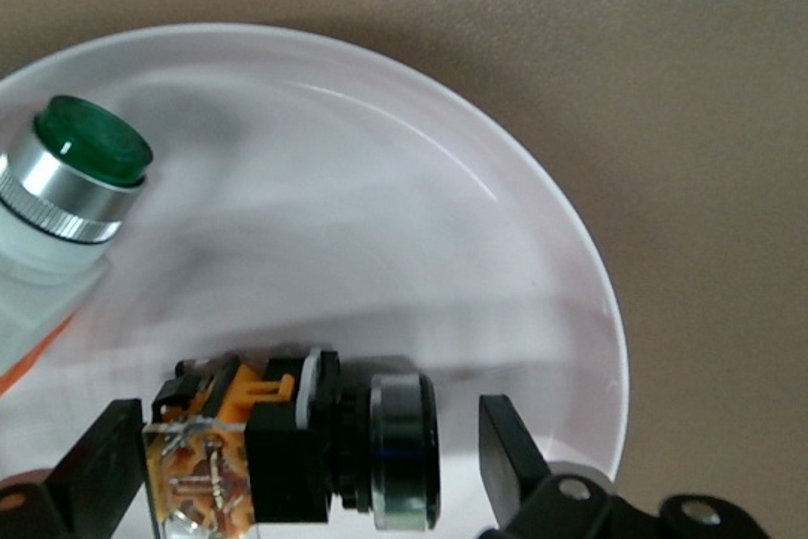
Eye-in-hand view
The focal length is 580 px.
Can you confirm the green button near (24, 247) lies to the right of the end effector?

No.

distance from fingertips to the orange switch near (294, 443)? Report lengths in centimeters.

Roughly 3.8 centimeters.

